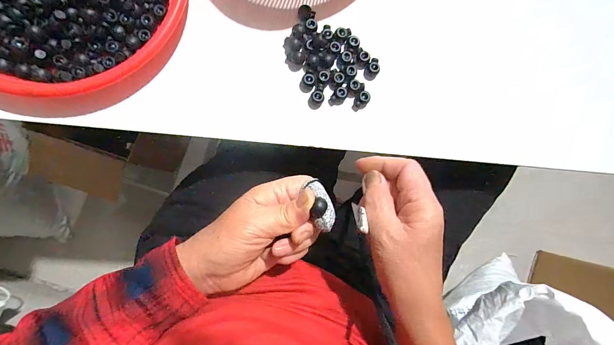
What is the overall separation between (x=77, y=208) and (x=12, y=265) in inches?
8.46

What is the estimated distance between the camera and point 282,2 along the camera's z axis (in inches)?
13.32

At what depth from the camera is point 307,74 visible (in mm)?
331

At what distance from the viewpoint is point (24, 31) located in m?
0.28

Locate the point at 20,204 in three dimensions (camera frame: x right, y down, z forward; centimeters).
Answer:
(-62.4, 7.0, 66.0)

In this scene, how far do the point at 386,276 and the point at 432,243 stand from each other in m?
0.04

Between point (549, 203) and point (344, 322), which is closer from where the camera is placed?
point (344, 322)

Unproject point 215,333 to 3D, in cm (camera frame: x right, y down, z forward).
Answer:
(-7.5, 13.2, 24.9)

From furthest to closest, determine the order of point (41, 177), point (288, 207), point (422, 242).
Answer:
point (41, 177) → point (288, 207) → point (422, 242)

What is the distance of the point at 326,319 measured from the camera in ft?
0.95

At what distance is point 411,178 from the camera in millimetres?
248

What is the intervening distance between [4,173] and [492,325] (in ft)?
3.12

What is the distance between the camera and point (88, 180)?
2.519ft

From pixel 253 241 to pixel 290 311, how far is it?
92mm

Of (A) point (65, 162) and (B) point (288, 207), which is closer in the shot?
(B) point (288, 207)

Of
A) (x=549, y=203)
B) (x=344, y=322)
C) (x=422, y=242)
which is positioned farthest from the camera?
(x=549, y=203)

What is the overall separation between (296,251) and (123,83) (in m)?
0.23

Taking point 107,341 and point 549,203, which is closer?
point 107,341

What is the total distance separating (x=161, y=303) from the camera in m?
0.24

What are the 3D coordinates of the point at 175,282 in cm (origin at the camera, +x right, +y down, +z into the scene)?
(-10.6, 8.9, 24.5)

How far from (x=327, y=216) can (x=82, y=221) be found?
2.645 feet

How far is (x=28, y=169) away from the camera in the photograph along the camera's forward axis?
0.65 meters

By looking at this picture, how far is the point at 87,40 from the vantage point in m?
0.29
